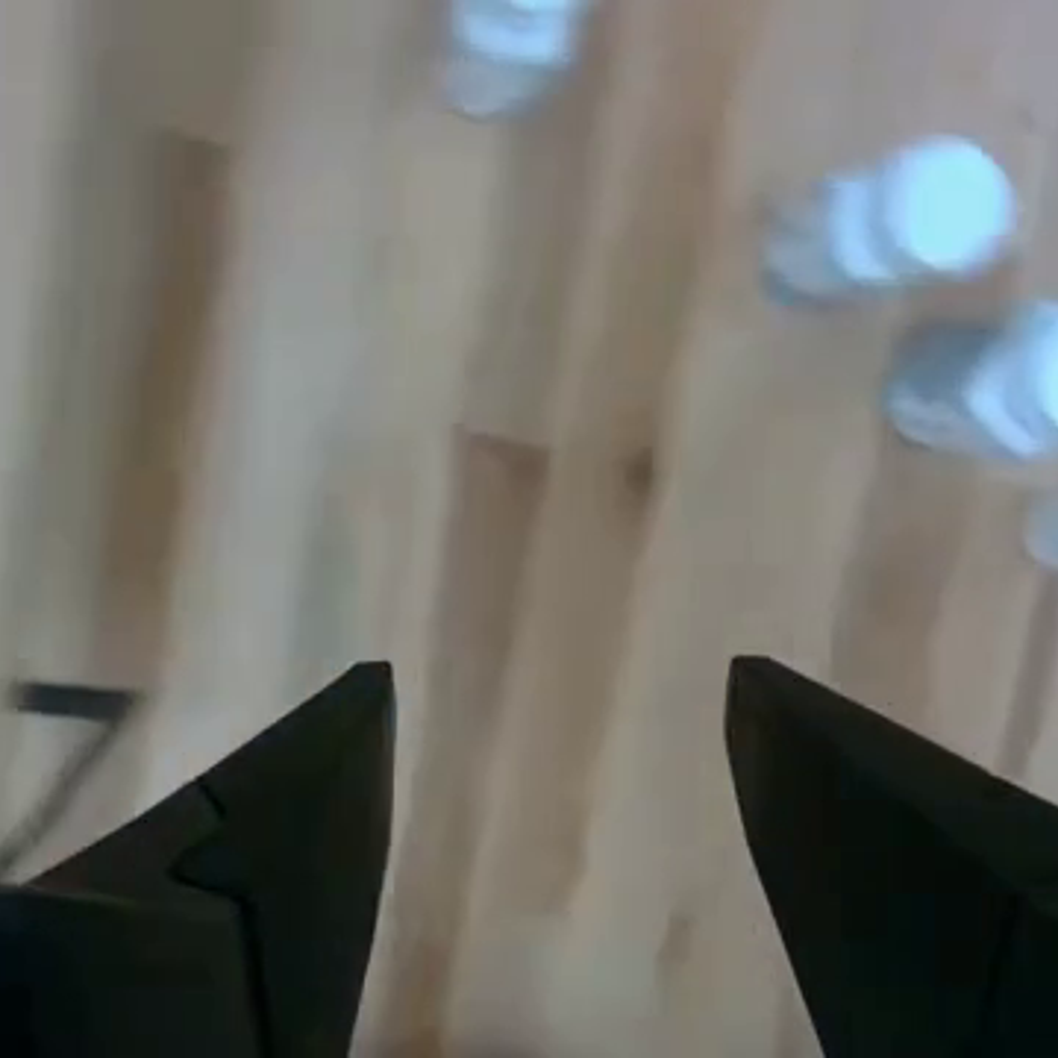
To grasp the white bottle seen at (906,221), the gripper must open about four centimetres.
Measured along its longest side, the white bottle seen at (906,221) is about nine centimetres.
